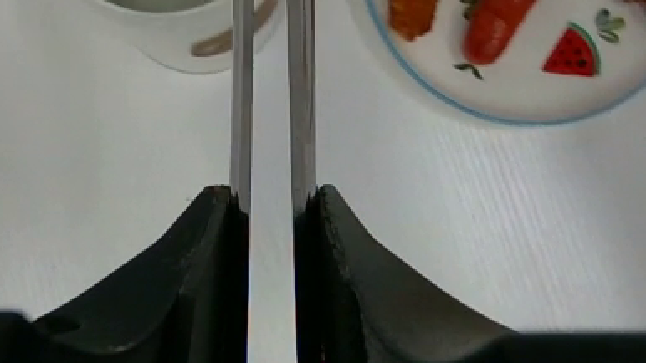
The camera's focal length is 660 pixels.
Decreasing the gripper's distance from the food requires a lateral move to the right.
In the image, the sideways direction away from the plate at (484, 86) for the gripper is left.
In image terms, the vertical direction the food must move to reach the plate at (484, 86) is down.
